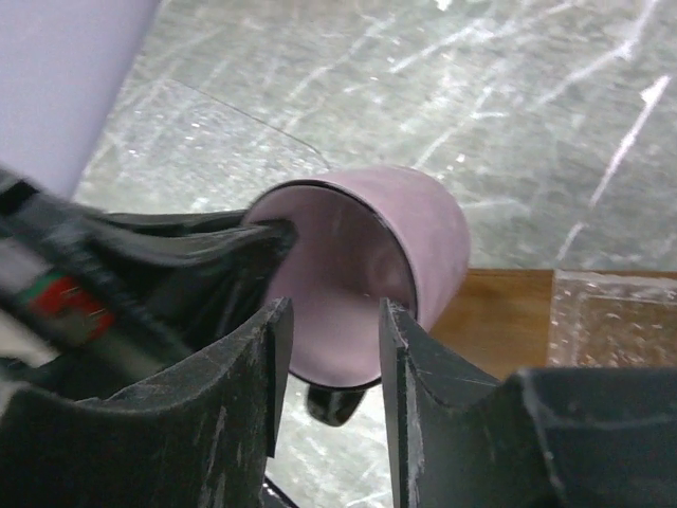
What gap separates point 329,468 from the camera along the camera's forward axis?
0.385m

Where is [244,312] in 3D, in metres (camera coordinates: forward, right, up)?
(0.193, -0.039, -0.024)

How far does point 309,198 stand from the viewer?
0.201 metres

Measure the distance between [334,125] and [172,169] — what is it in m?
0.192

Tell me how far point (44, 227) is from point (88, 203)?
19.58 inches

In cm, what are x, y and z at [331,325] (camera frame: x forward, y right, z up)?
(22.7, -0.3, -3.5)

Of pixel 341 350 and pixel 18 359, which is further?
pixel 341 350

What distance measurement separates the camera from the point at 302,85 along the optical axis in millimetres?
431

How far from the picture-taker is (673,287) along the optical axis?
20.5cm

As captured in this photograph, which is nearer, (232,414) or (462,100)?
(232,414)

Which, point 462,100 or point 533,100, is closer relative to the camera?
point 533,100

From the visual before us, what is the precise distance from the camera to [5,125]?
488mm

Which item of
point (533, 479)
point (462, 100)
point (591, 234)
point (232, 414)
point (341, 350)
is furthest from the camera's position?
point (462, 100)

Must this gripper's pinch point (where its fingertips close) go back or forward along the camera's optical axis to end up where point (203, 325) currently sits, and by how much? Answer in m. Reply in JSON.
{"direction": "forward", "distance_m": 0.019}

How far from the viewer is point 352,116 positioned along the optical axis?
1.326 ft

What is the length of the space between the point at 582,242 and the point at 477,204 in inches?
3.10

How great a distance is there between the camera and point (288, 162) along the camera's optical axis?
428 mm

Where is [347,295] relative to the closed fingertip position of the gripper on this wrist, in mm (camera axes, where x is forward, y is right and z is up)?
(99, 6, -5)

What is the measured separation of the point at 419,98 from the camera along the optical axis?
1.241 ft

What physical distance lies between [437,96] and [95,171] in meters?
0.408

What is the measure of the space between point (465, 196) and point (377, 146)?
0.089 meters

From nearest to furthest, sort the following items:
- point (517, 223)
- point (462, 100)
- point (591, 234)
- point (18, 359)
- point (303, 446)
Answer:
point (18, 359) → point (591, 234) → point (517, 223) → point (462, 100) → point (303, 446)

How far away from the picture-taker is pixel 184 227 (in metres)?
0.175

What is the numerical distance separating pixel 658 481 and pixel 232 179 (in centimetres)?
45.4

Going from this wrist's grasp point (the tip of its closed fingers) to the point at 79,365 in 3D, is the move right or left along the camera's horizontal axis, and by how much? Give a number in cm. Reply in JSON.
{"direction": "left", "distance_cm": 6.0}

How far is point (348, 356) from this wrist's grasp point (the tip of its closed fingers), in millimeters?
68

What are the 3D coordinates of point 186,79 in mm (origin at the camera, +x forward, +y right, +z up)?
(495, -163, 187)
